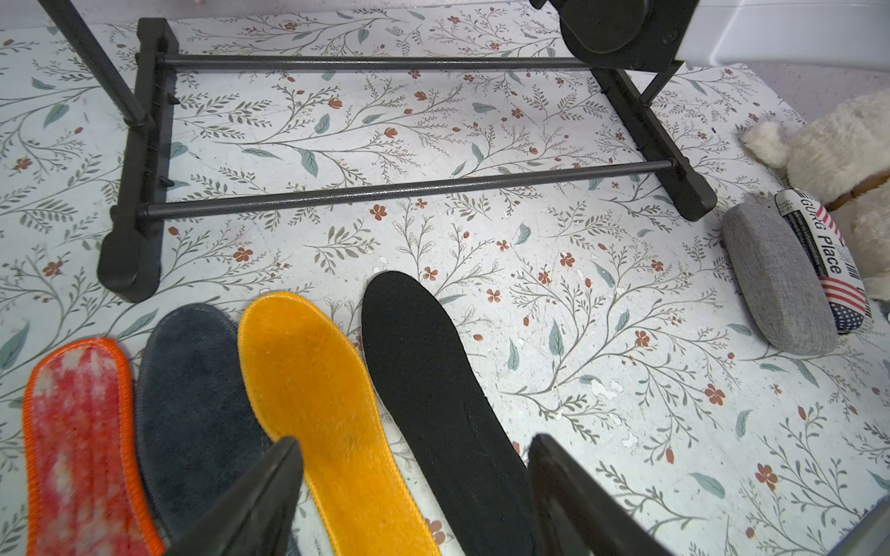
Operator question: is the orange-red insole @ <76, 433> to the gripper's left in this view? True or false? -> true
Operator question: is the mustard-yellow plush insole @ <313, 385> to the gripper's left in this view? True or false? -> true
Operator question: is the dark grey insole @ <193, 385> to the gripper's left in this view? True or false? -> true
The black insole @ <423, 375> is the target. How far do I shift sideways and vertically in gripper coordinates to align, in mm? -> Aligning the claw with the black insole @ <423, 375> in the gripper frame takes 1 mm to the left and 86 mm down.
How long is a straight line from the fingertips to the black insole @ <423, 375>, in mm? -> The black insole @ <423, 375> is 148 mm away.
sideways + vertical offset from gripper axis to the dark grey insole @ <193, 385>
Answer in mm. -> Aligning the claw with the dark grey insole @ <193, 385> in gripper coordinates takes 161 mm to the left and 75 mm down.
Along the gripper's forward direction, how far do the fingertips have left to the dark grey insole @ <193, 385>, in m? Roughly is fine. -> Close to 0.10 m.
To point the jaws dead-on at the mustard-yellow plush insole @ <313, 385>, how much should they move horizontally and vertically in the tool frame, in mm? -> It's 81 mm to the left and 82 mm down.
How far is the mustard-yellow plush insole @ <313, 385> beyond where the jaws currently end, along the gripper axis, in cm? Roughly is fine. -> Roughly 11 cm ahead of the tips.
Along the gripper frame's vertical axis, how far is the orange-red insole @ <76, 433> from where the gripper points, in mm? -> The up/down move of the end effector in its own frame that lines it up with the orange-red insole @ <76, 433> is 86 mm down.
